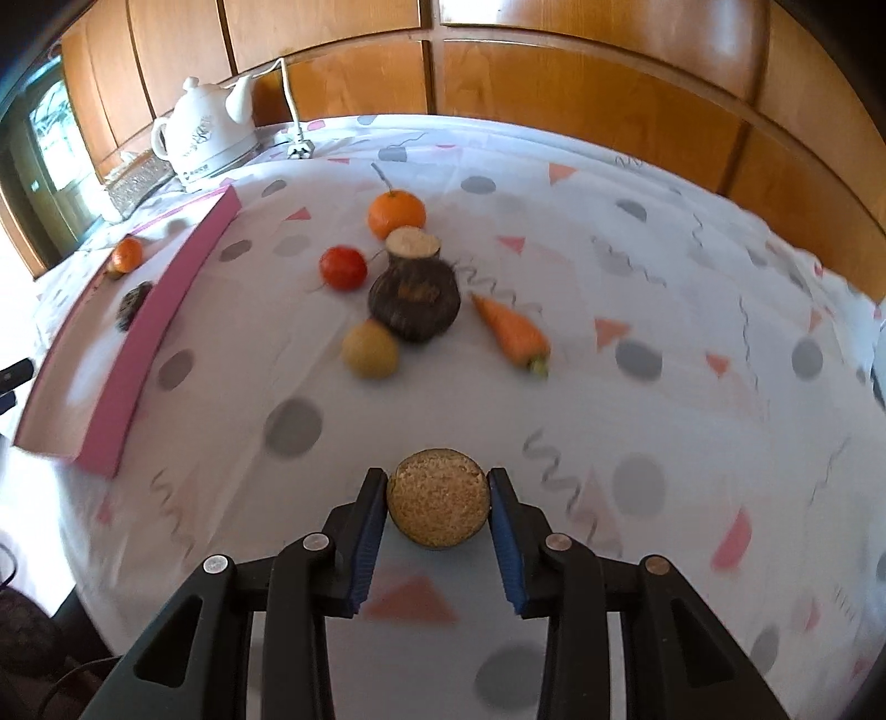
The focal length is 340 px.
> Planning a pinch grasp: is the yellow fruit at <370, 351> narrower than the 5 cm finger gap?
Yes
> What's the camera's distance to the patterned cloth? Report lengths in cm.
Roughly 14.2 cm from the viewpoint.
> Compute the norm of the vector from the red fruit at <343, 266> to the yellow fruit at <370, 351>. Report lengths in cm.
Close to 6.8 cm.
